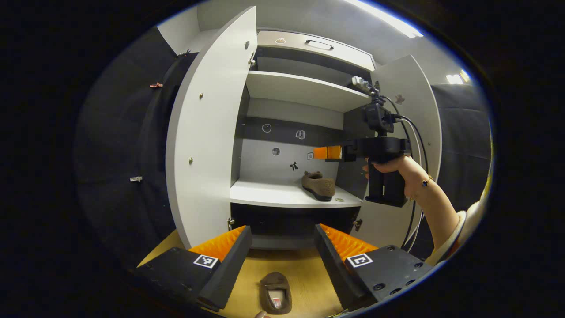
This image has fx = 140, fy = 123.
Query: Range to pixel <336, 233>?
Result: approx. 4.4 inches
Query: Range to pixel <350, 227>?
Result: approx. 18.2 inches
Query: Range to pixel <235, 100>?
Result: approx. 12.6 inches
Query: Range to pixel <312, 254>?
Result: approx. 19.6 inches
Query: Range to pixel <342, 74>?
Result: approx. 20.0 inches
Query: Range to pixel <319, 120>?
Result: approx. 26.0 inches
